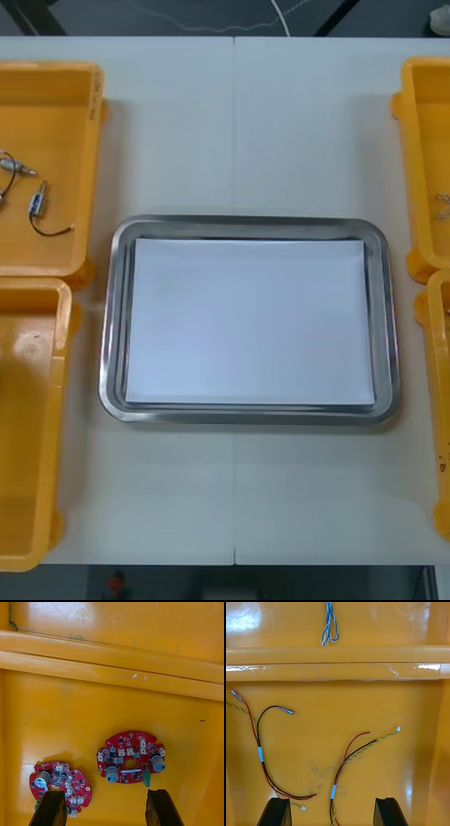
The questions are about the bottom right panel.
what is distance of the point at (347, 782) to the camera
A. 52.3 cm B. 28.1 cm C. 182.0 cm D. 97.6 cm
B. 28.1 cm
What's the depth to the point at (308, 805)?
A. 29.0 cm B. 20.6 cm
A. 29.0 cm
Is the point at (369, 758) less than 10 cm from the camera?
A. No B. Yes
A. No
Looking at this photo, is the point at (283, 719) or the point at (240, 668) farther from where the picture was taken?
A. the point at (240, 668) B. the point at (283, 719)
B. the point at (283, 719)
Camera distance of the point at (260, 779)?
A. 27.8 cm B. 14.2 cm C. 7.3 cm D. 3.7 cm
A. 27.8 cm
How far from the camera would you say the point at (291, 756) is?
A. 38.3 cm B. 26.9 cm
B. 26.9 cm
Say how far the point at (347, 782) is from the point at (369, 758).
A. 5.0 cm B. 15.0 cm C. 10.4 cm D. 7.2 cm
A. 5.0 cm
